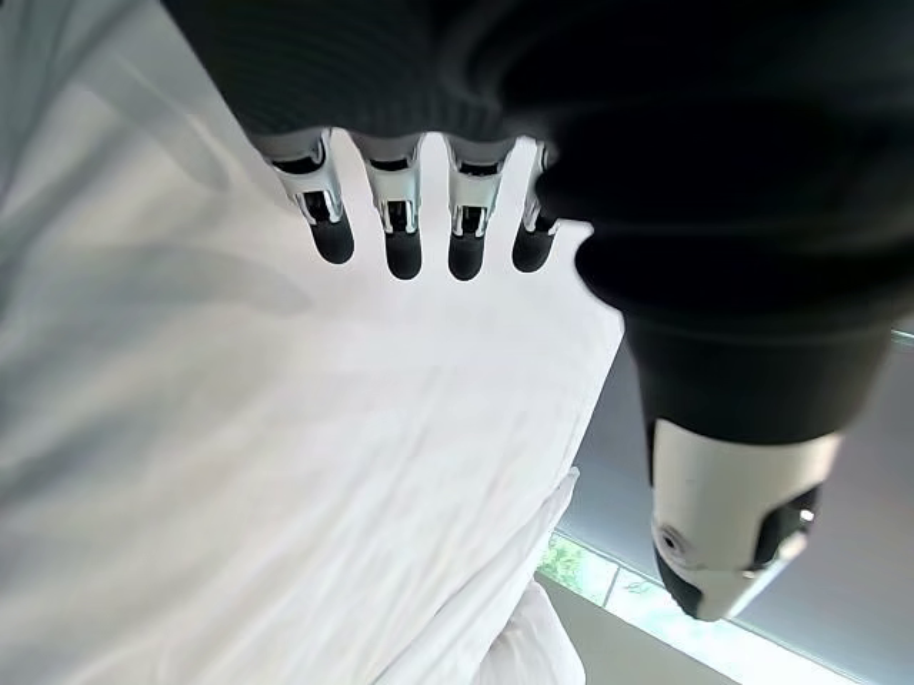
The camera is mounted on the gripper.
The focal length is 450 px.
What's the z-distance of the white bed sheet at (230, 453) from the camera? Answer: Around 20.2 centimetres.
